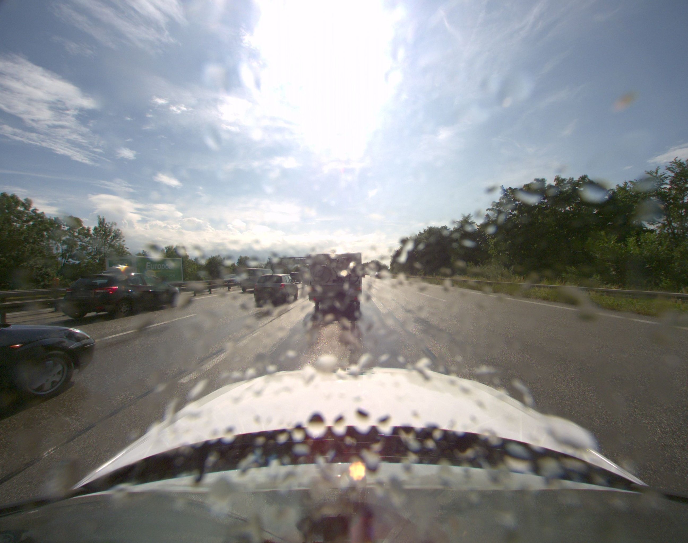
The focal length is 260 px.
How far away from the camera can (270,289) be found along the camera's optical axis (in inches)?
489

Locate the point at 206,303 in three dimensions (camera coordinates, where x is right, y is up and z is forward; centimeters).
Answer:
(-724, -170, 1314)

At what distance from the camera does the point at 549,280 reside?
17.7m

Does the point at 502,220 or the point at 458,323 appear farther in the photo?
the point at 502,220

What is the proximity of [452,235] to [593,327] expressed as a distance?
34.4 meters

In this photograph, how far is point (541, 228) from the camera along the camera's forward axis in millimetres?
19001

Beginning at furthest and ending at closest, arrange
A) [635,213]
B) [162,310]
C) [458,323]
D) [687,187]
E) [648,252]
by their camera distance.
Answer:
[687,187] > [635,213] > [648,252] > [162,310] > [458,323]

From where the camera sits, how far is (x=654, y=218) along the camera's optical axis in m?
20.2

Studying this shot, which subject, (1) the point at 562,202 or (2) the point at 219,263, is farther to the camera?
(2) the point at 219,263

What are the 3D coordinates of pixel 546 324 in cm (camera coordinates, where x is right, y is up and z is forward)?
(549, -150, 717)

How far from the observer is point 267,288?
12.4 m

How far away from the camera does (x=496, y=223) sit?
2176 centimetres

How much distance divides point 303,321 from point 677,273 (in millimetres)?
17001

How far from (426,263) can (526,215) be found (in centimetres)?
3002

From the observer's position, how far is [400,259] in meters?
69.5

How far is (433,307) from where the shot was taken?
1075cm

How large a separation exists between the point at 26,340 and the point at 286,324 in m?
5.12

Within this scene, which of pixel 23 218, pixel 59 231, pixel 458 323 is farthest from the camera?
pixel 59 231

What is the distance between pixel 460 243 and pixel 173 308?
34303 mm

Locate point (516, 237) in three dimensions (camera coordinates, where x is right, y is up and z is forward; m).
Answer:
(13.70, 2.63, 20.97)

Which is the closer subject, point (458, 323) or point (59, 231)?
point (458, 323)

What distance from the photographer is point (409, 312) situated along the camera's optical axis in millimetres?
9623

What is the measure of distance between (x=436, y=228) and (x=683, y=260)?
2992 centimetres
